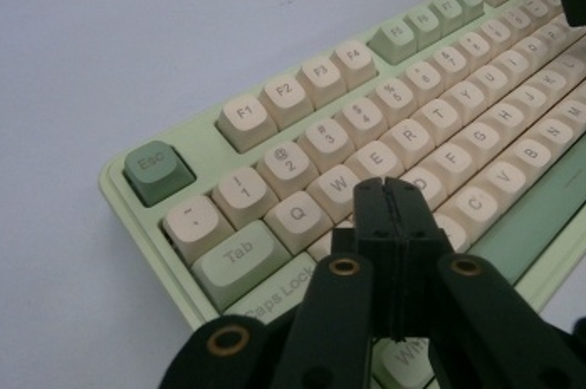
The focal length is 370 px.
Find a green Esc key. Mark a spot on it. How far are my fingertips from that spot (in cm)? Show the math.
Where the fingertips would meet: pixel (375, 212), depth ~ 11.4 cm
Green Esc key: pixel (156, 173), depth ~ 12.4 cm
Forward = object depth - fingertip depth = 12.4 - 11.4 = 1.0 cm
Right of the fingertips ~ -7.4 cm
Down from the fingertips ~ -1.2 cm
Distance = sqrt(forward**2 + right**2 + down**2) = sqrt(1.0**2 + (-7.4)**2 + (-1.2)**2) = 7.6 cm
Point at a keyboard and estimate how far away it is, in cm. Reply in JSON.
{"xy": [521, 111], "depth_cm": 16.2}
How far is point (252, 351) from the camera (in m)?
0.054
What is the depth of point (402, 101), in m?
0.155
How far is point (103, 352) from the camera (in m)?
0.126
